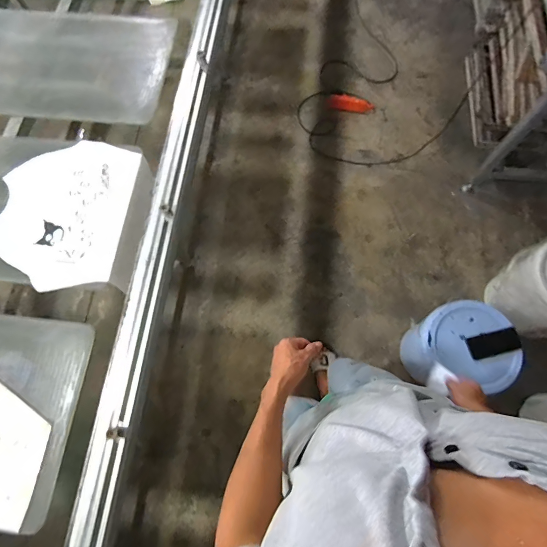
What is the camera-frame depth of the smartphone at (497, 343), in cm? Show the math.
Opposite edges: (468, 350), (519, 337)
Physical span across the line of sight ≈ 17.0 cm
Span in pixels = √((519 - 468)² + (350 - 337)²) = 53 px
Focal length ≈ 350 px
Depth = focal length · physical span / span in pixels = 350 · 17.0 / 53 = 112.3 cm
